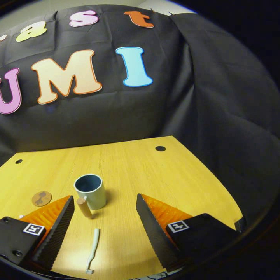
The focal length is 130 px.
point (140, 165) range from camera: 50.2 centimetres
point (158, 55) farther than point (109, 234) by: 41.0 centimetres
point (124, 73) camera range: 61.2 centimetres
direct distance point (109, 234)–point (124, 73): 78.7 centimetres
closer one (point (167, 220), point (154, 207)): Point (167, 220)
